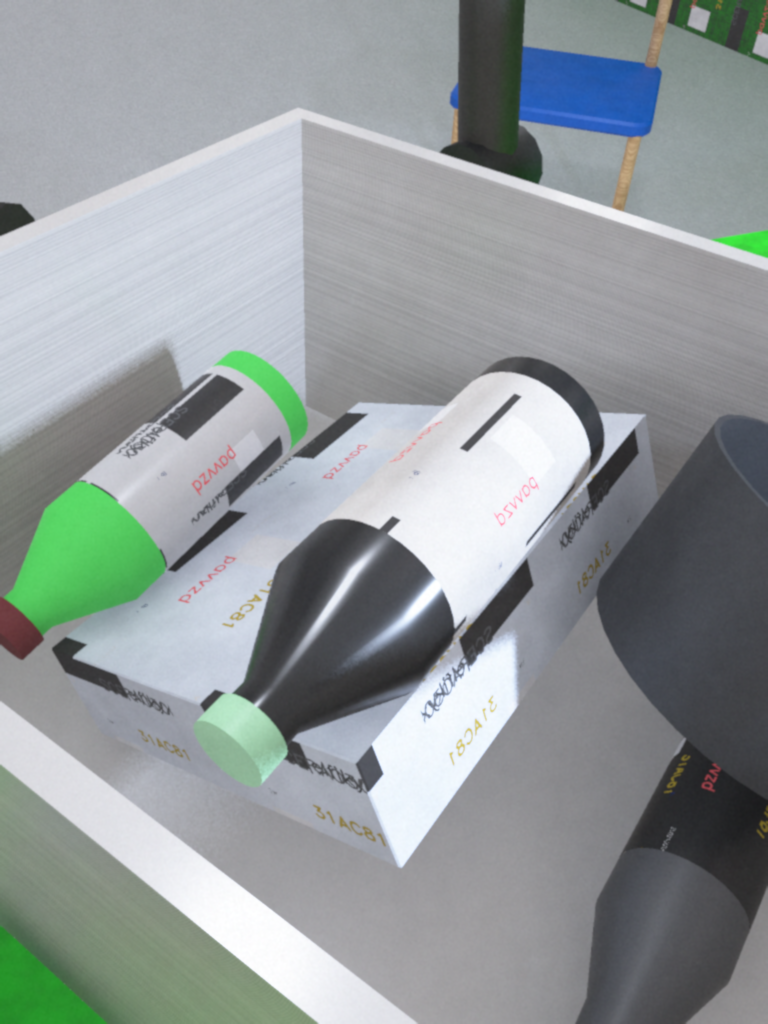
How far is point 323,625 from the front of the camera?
309 mm

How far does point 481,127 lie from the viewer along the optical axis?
65.5 centimetres

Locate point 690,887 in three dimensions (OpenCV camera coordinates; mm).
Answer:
(127, 156, 376)

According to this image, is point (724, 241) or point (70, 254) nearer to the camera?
point (70, 254)

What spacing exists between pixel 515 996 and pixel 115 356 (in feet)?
1.25

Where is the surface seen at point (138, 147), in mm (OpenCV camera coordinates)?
(-759, -1127, 2808)

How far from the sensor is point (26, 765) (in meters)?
0.23

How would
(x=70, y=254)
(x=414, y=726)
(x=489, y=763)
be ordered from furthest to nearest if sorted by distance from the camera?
1. (x=489, y=763)
2. (x=70, y=254)
3. (x=414, y=726)

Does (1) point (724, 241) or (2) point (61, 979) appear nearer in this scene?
(2) point (61, 979)

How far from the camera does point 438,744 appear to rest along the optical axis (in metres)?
0.37

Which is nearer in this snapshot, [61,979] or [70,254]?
[61,979]

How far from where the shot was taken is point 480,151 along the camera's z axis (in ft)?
2.16

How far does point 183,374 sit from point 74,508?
152 mm

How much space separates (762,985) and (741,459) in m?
0.24

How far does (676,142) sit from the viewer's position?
3.04 meters

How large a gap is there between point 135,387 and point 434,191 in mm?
208

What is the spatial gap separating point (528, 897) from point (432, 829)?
0.06 metres

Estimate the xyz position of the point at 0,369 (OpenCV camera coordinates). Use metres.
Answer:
(-0.188, -0.070, 0.445)

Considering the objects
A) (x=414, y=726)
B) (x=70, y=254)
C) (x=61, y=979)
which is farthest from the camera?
(x=70, y=254)

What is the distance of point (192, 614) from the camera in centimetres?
44.5

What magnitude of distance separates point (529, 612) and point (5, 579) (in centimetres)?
29.5

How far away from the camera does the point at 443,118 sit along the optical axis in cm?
310.1

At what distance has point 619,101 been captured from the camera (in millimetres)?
1988
